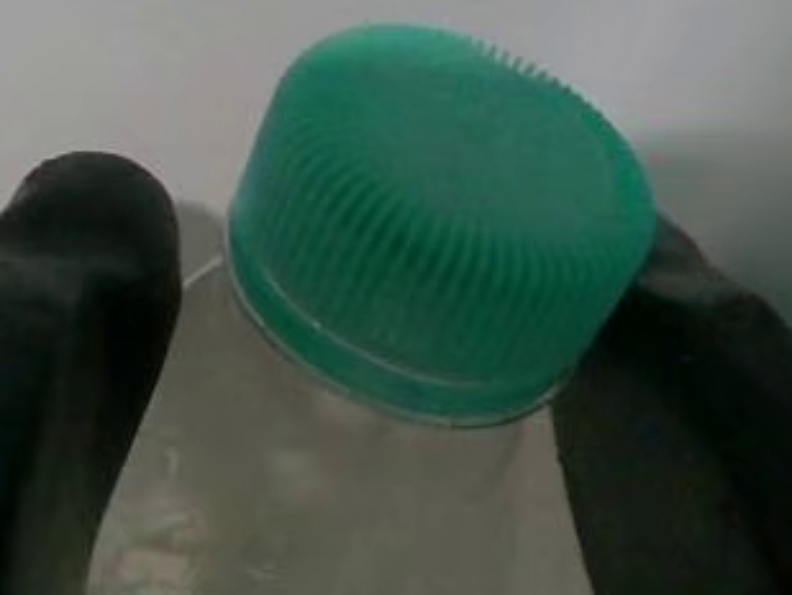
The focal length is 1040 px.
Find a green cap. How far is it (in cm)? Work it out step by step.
Position in the image: (442, 219)
Edges: (256, 136), (609, 313)
Apparent span = sqrt((609 - 256)^2 + (313 - 136)^2) = 395 px
Real span ≈ 3.0 cm
Distance from the camera = focal length * real span / apparent span = 1040 * 3.0 / 395 = 7.9 cm
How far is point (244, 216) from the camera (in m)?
0.085
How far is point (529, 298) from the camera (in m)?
0.075
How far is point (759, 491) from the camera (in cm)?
6.3
